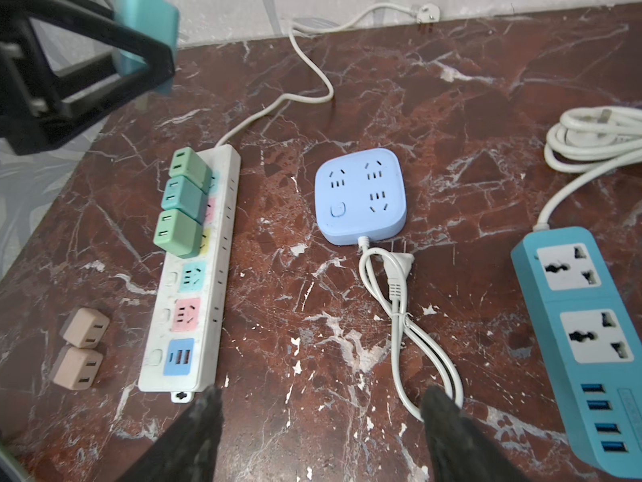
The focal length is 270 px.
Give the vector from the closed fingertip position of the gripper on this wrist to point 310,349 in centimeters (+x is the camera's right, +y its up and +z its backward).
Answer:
(-0.9, -5.4, -18.8)

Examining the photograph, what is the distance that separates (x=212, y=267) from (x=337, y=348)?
168 millimetres

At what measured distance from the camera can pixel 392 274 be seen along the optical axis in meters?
0.27

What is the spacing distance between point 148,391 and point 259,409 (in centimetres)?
12.2

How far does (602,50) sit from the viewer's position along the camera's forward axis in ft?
1.03

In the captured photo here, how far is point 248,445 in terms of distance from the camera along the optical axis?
265 millimetres

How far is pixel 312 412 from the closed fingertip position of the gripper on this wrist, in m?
0.20

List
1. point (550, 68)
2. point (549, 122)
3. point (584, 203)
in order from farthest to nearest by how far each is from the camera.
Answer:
point (550, 68)
point (549, 122)
point (584, 203)

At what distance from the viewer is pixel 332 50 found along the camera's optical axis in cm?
45.3

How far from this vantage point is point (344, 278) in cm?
30.0

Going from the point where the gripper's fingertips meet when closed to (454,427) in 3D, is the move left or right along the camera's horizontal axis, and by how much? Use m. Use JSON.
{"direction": "right", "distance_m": 0.038}

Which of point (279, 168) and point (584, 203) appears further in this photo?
point (279, 168)

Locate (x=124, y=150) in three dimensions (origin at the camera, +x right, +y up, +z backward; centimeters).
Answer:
(-38.4, 16.6, -52.6)

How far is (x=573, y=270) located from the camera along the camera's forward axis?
0.710ft

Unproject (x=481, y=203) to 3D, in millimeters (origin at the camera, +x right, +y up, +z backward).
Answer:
(168, 37, -288)

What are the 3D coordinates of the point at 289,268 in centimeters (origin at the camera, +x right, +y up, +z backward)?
(-3.9, -3.1, -32.6)

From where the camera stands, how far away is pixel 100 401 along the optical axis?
33.1 cm

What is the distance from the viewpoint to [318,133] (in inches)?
15.49

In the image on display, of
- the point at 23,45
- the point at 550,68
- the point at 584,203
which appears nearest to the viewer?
the point at 23,45

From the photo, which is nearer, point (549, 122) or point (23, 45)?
point (23, 45)

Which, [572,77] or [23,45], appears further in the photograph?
[572,77]

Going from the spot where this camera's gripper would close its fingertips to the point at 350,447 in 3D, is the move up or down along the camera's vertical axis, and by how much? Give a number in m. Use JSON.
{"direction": "down", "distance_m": 0.121}

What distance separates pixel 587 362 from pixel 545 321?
3.3 cm

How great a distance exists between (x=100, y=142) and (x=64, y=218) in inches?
6.51

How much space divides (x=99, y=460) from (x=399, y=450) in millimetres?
333

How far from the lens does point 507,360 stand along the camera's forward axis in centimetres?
23.2

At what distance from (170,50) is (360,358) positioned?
10.49 inches
